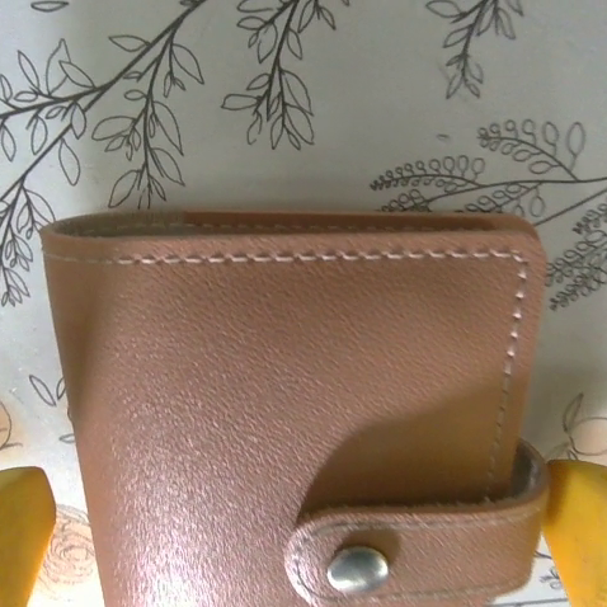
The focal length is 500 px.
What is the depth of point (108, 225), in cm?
8.0
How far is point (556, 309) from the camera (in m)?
0.088
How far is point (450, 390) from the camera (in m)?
0.073
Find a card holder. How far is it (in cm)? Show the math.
Position in the image: (287, 403)
Opposite edges: (69, 408), (523, 408)
Apparent size = 523 − 69 = 454 px
Physical size ≈ 7.0 cm
Depth = focal length × physical size / apparent size = 500 × 7.0 / 454 = 7.7 cm
